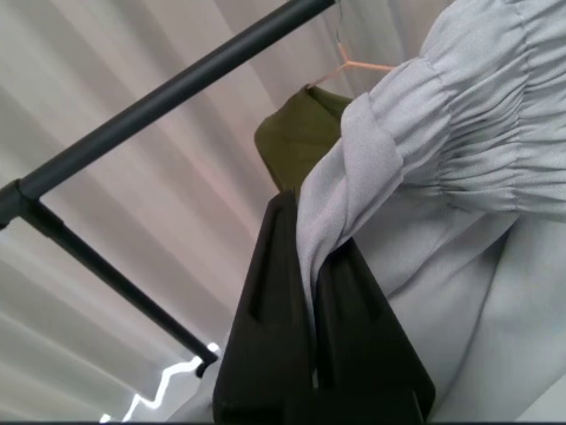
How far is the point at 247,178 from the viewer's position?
1201mm

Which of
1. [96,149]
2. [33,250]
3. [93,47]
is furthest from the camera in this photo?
[33,250]

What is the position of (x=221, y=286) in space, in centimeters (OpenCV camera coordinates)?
(-23.2, 27.4, 141.3)

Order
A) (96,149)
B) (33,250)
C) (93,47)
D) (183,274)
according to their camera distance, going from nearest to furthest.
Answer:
(96,149) < (93,47) < (33,250) < (183,274)

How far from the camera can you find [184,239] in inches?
49.43

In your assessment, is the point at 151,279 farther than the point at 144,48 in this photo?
Yes

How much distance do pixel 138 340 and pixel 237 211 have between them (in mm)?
633

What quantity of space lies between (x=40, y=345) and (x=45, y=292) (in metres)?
0.212

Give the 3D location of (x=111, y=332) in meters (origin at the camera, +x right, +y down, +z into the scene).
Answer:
(-0.618, 0.431, 1.344)

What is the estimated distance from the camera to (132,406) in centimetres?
152.3

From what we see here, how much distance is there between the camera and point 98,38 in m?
0.876

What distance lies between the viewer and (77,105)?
0.937 meters

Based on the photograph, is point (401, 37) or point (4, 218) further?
point (401, 37)

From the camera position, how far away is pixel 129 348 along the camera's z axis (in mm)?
1415

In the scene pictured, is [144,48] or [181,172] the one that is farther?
[181,172]

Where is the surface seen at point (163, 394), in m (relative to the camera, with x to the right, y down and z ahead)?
(-0.484, 0.736, 1.514)

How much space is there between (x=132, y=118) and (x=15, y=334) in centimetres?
119.6

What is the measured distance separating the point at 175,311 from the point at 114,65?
805 mm

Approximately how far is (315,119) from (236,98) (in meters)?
0.620

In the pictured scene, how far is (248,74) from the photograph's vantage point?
1030 millimetres

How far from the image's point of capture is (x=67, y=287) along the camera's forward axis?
3.883 feet

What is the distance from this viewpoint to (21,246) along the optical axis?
106.6 centimetres

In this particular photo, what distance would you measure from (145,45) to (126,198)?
1.440ft
